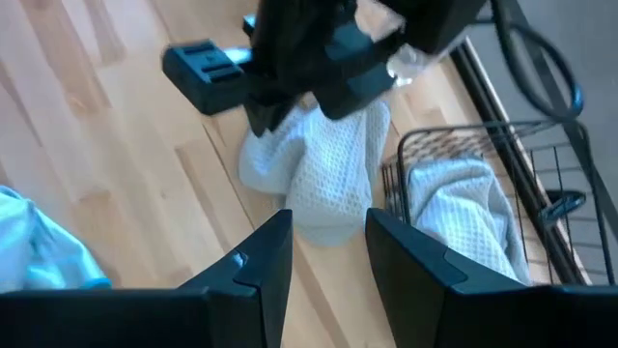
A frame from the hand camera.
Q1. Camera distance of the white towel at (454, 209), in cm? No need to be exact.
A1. around 36 cm

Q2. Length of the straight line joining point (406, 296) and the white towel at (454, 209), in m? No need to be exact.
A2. around 0.32 m

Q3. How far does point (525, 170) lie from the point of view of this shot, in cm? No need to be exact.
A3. around 44 cm

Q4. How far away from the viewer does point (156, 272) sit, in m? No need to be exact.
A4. around 0.37 m

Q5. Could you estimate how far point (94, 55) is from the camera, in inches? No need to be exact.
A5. around 15 in

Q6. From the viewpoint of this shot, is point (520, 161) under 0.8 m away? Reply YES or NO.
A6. YES

